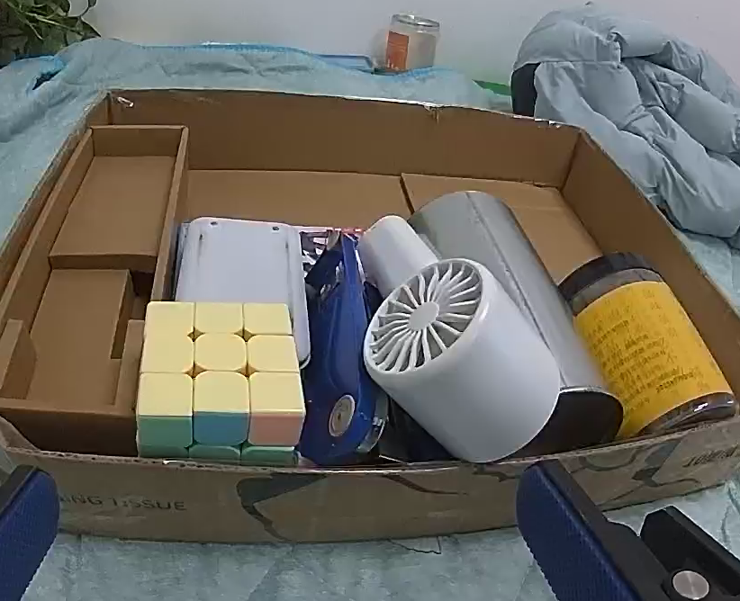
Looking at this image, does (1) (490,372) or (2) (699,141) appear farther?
(2) (699,141)

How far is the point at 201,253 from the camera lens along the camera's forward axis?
0.294 meters

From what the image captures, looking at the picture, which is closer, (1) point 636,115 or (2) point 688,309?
(2) point 688,309

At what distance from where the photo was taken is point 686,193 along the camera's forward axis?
0.535 meters

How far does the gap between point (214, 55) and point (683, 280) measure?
68.8 cm

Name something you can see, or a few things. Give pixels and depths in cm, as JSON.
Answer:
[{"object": "cardboard box", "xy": [374, 504], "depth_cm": 21.5}]

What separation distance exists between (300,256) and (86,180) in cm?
17.1

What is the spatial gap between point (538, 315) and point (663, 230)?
0.223m

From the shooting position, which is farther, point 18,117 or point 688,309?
point 18,117

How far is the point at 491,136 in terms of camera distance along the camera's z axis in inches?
19.92

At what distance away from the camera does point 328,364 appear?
0.748 ft

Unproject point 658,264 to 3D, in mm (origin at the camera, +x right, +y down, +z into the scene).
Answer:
(236, -29, 407)

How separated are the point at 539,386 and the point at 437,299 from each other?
0.171 feet

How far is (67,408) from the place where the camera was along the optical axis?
0.605ft

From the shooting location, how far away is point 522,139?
510mm

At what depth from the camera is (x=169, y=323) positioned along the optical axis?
196 millimetres

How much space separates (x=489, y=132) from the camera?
503 mm

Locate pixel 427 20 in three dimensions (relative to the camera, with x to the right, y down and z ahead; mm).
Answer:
(110, -470, 853)
